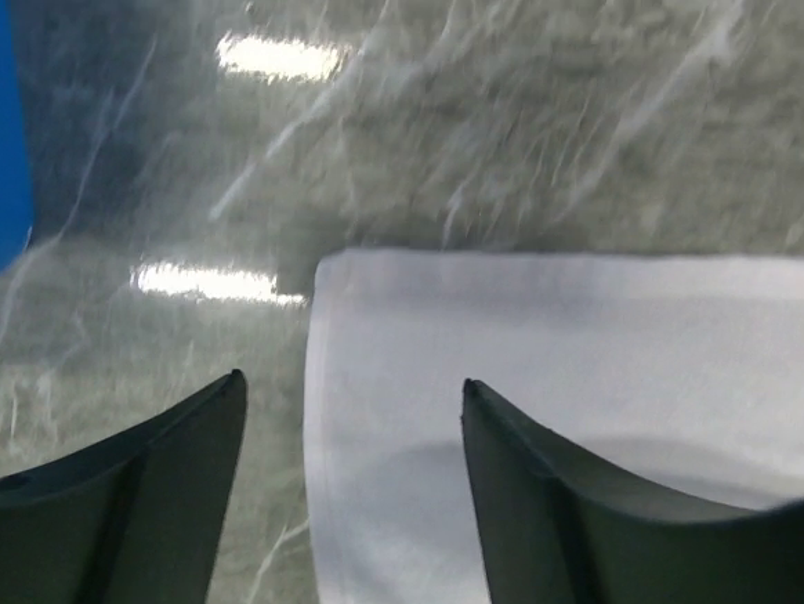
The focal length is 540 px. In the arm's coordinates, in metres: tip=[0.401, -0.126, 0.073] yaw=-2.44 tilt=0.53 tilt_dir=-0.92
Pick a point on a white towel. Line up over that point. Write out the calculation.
White towel: pixel (674, 365)
Spot straight below the gripper: (355, 315)
Offset right in the image ≈ 0.127 m
Offset up in the image ≈ -0.021 m
Image right, in the arm's axes = (cos(yaw), sin(yaw)) = (cos(-2.44), sin(-2.44)) = (-0.764, -0.645)
Image up, in the arm's axes = (-sin(yaw), cos(yaw)) = (0.645, -0.764)
Move = offset right * image right + offset up * image up = 0.127 * (-0.764, -0.645) + (-0.021) * (0.645, -0.764) = (-0.111, -0.066) m
Goal = tip + move = (0.401, -0.126) + (-0.111, -0.066) = (0.290, -0.192) m
Length of the move = sqrt((-0.111)^2 + (-0.066)^2) = 0.129 m
Already lined up (within 0.02 m)? 0.129 >= 0.02, so no
